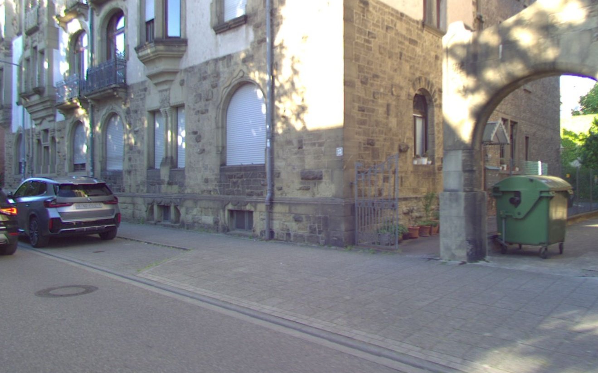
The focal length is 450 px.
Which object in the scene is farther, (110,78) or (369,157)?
(110,78)

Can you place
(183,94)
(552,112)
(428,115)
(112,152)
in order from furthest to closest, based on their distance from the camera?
(552,112) > (112,152) > (183,94) > (428,115)

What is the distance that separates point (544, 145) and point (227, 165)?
1698cm

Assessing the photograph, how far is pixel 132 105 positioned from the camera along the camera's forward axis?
15.6 metres

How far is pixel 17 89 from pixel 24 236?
19369 millimetres

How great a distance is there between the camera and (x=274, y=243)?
1050 cm

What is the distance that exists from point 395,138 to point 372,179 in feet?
4.40

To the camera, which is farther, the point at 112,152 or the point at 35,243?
the point at 112,152

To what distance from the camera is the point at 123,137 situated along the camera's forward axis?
639 inches

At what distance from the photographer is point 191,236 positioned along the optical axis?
12.1m

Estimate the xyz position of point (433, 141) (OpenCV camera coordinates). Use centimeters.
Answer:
(374, -123, 1240)

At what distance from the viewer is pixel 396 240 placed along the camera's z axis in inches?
362

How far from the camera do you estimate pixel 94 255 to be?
974 centimetres

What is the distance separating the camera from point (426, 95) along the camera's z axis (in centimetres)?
1225

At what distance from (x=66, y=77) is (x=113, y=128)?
4.79 metres

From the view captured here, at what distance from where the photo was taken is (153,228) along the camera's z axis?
46.7 feet

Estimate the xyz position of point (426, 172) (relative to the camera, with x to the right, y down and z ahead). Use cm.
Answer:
(344, -38, 1204)

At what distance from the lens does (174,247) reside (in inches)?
406

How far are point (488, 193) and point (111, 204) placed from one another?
8.60 m

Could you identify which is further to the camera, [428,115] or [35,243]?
[428,115]

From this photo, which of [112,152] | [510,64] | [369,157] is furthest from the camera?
[112,152]

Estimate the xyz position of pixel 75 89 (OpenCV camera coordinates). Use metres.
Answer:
(-9.14, -3.86, 18.75)

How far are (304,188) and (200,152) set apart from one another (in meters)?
4.07
